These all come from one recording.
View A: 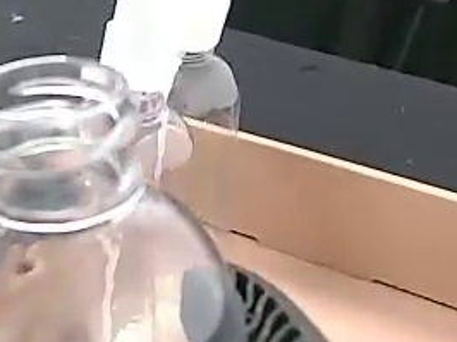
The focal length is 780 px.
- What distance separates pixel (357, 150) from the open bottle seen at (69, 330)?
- 35.9cm
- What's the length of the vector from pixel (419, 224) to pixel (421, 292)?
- 3.8cm
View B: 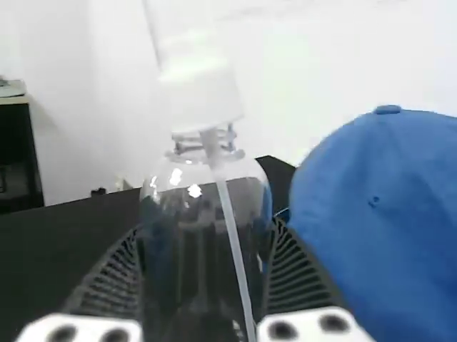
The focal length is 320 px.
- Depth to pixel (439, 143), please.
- 17.0cm
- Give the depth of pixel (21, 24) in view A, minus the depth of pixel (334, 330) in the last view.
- 47.3cm
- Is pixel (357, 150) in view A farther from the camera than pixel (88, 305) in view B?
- yes
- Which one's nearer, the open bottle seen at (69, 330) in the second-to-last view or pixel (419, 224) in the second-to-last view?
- the open bottle seen at (69, 330) in the second-to-last view
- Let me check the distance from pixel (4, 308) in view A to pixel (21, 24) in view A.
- 47.7cm
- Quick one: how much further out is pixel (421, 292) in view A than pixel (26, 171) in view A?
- 27.0cm
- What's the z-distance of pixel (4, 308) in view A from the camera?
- 10.3cm
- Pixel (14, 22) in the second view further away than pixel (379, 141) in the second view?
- yes
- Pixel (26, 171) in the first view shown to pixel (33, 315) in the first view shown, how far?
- 2.0cm
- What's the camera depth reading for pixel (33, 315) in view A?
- 10.3cm
